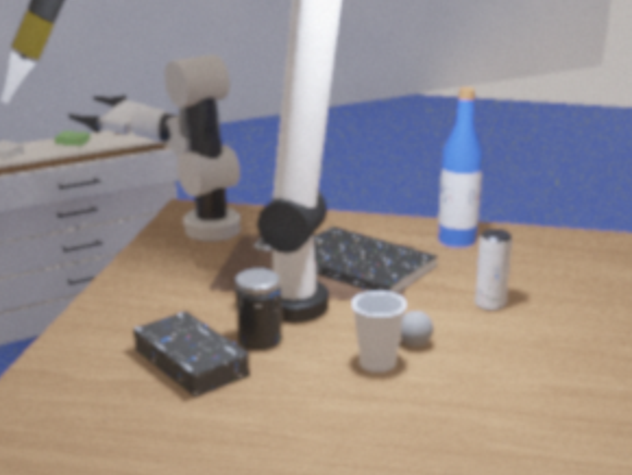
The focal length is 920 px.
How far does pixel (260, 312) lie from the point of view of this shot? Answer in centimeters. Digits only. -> 142
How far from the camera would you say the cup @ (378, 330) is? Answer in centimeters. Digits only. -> 135
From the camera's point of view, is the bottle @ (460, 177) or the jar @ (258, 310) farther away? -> bottle
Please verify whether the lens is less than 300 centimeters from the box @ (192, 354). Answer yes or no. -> Yes.
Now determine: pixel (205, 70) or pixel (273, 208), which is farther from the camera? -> pixel (205, 70)
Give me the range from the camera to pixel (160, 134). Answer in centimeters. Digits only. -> 213
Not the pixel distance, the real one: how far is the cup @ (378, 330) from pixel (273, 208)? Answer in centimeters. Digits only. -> 26
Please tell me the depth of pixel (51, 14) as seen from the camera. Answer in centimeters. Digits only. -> 156
